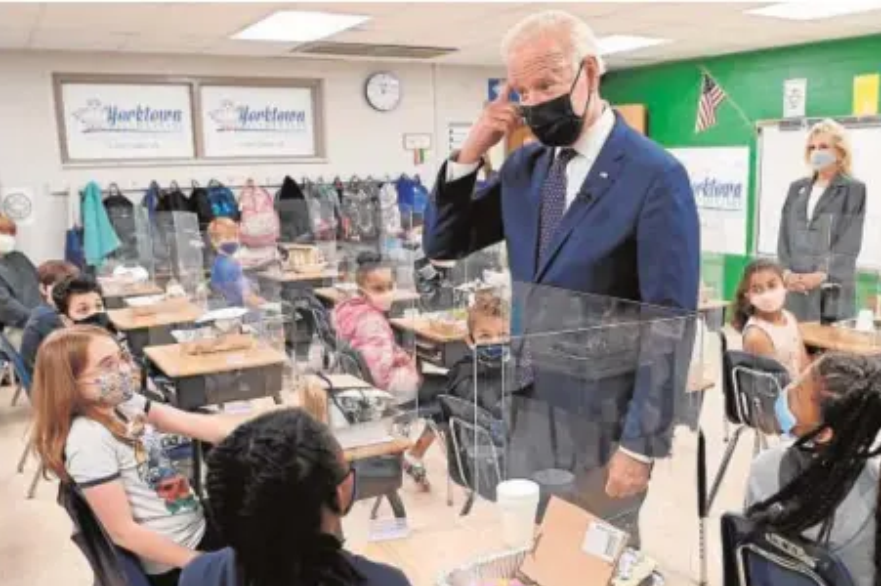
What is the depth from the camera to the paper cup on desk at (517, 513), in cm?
182.9
